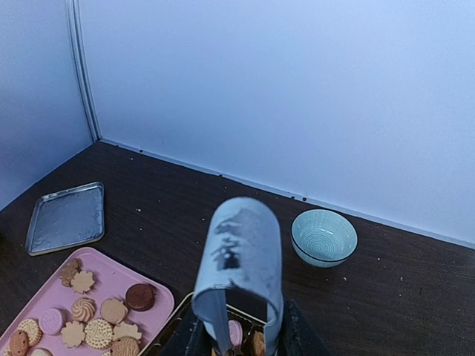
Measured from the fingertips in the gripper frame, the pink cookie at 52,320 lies 280 mm to the left, 210 mm down and 84 mm forward.
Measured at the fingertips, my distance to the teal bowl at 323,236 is 356 mm.
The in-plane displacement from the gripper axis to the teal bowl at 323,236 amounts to 141 mm to the right and 176 mm down.
